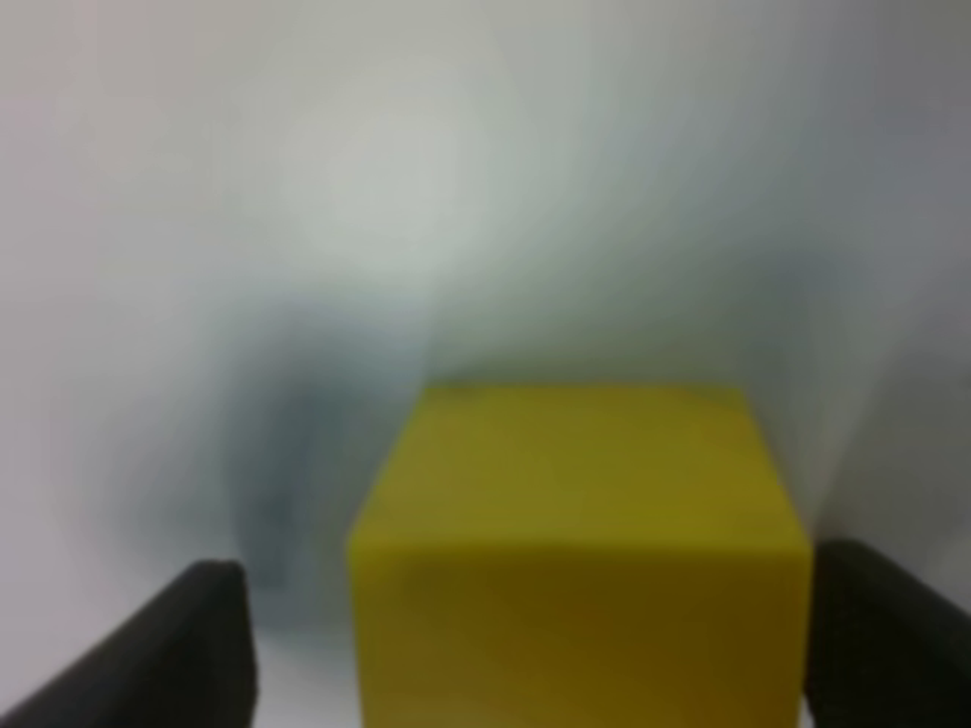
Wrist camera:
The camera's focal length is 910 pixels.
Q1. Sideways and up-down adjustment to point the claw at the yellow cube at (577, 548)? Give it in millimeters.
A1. 4 millimeters right, 25 millimeters up

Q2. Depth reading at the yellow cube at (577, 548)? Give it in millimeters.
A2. 86 millimeters

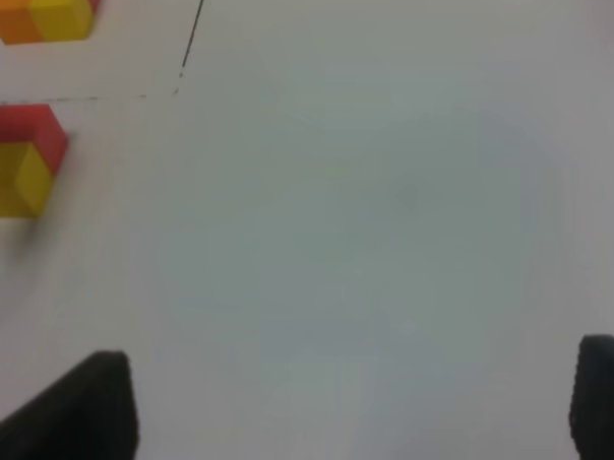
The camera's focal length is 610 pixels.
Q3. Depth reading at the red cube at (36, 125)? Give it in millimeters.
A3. 446 millimeters

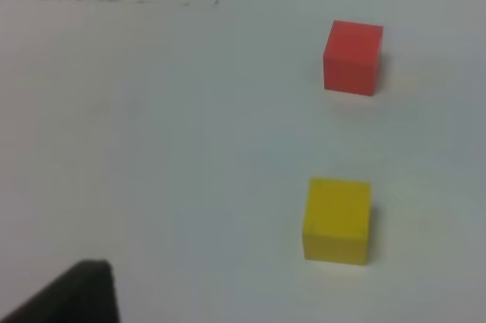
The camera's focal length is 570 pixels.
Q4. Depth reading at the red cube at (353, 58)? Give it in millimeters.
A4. 422 millimeters

